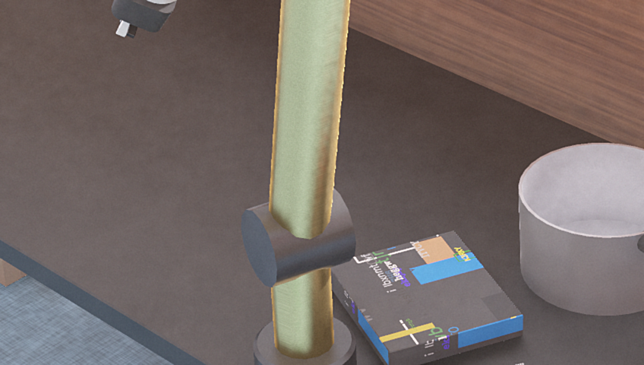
Q1. How much is the distance from the box located at x=424, y=300 to pixel x=642, y=205, in cm? Format: JSON
A1. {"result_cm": 27}

Q2. pixel x=607, y=286 further than 130cm from cam
Format: JSON
A2. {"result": true}

Q3. How long would a straight line from pixel x=607, y=286 to pixel x=487, y=90 be, in cm? Format: JSON
A3. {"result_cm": 45}

